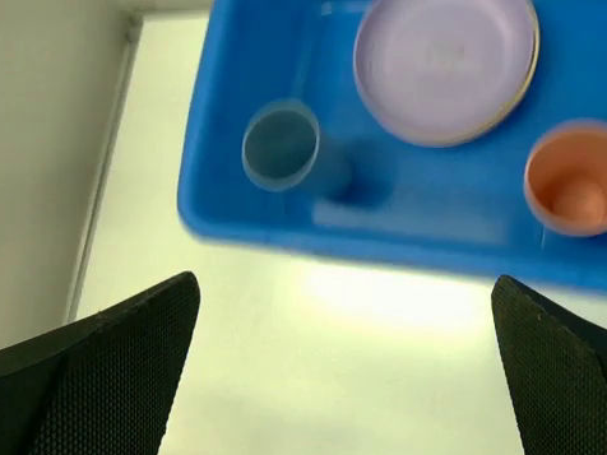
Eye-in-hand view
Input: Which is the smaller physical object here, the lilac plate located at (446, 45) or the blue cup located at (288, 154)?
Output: The blue cup
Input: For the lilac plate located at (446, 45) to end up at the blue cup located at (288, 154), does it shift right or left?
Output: Left
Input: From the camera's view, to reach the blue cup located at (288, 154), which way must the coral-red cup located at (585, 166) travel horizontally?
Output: Left
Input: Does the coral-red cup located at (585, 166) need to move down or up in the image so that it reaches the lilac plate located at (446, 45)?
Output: Up
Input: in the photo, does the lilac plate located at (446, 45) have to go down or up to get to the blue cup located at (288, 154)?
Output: Down
